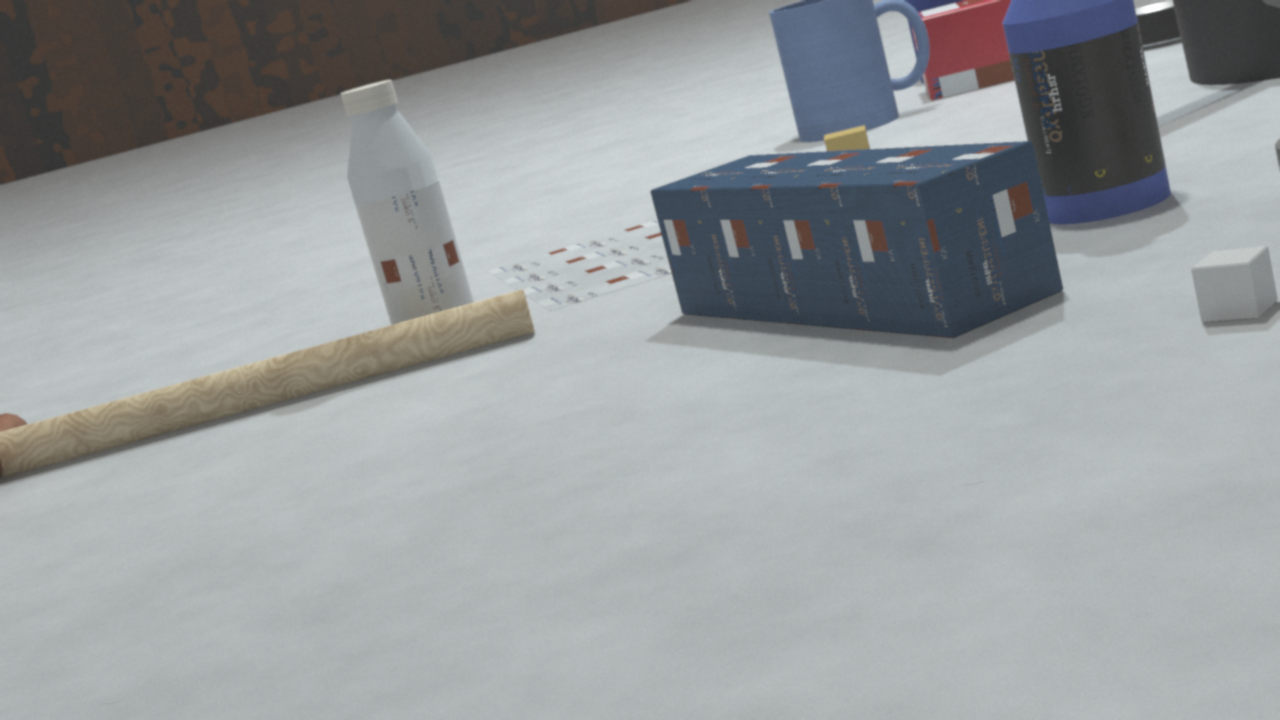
Could you tell me whether the bottle at (402, 209) would fit into a gap 80 mm wide?
Answer:
yes
How much does the bottle at (402, 209) measure along its longest side?
Answer:
~134 mm
Which is nearer in depth, the bottle at (402, 209) or the box at (863, 238)?
Answer:
the box
Of the two, the cube at (1234, 284) and the block at (847, 140), which is closest to the camera?
Answer:
the cube
